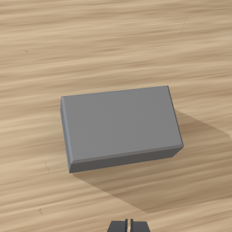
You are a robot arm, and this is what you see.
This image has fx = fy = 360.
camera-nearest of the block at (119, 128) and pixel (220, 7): The block at (119, 128)
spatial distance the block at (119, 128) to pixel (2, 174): 6.8 cm
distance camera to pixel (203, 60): 24.4 cm
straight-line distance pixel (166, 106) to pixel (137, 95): 1.7 cm
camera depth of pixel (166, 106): 19.9 cm
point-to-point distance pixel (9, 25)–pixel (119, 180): 11.8 cm
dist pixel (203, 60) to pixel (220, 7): 4.9 cm
